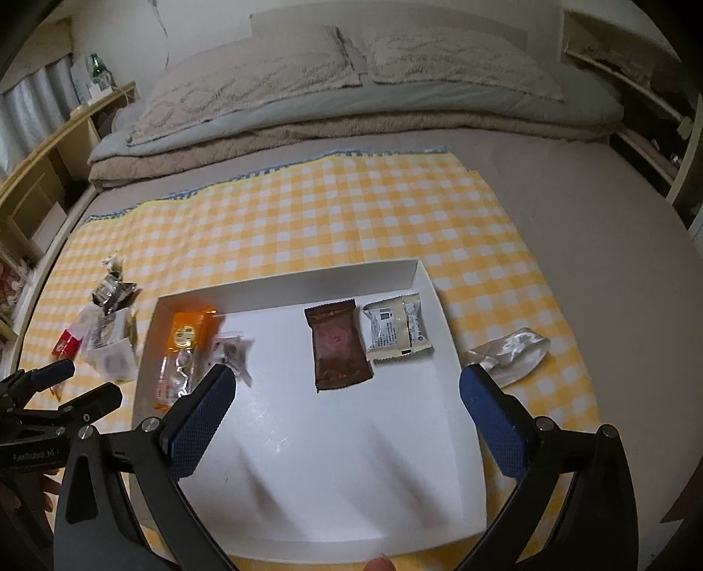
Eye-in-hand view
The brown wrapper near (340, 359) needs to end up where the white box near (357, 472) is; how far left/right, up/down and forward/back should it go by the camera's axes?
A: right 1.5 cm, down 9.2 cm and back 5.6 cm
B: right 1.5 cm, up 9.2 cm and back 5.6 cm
A
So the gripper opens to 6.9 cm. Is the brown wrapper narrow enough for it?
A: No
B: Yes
B
